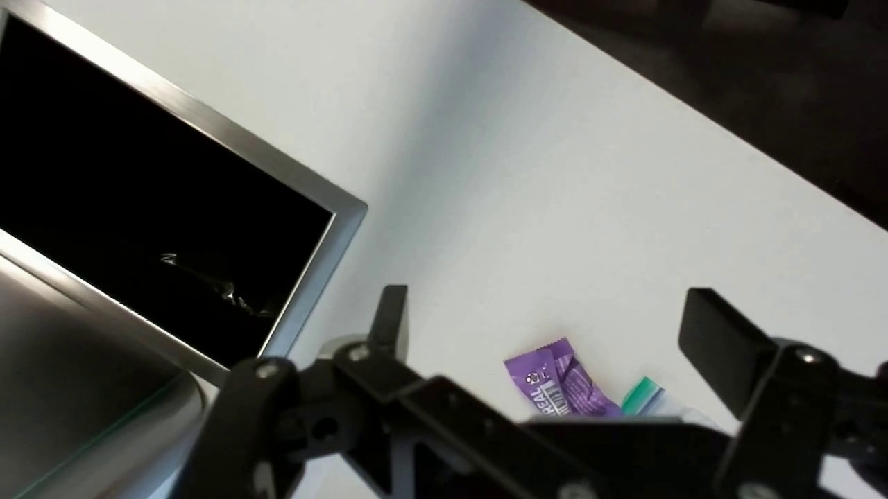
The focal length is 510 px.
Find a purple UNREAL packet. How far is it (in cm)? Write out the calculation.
Location: (547, 373)
Opposite edges: (537, 408), (584, 371)
Apparent span = sqrt((584 - 537)^2 + (408 - 371)^2) = 60 px
Real span ≈ 4.0 cm
Distance from the camera = focal length * real span / apparent span = 510 * 4.0 / 60 = 34.0 cm
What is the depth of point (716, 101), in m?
1.001
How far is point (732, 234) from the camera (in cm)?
30.3
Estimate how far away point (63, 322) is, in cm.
38.0
